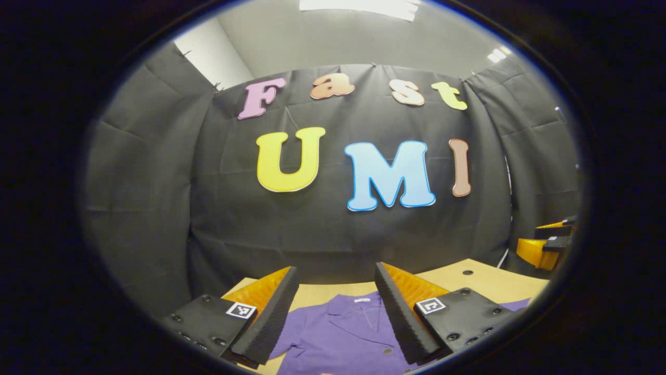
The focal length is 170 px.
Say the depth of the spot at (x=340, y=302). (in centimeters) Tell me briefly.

The spot at (x=340, y=302) appears at a camera distance of 47.8 centimeters.

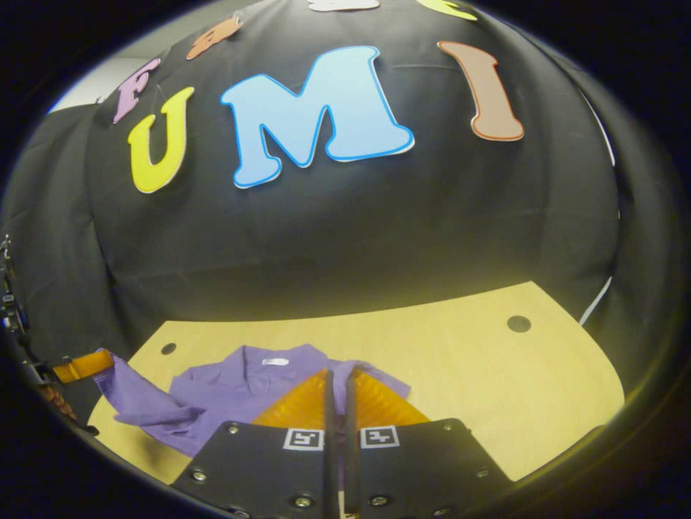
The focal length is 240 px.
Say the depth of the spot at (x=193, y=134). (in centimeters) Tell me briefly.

The spot at (x=193, y=134) appears at a camera distance of 36.4 centimeters.

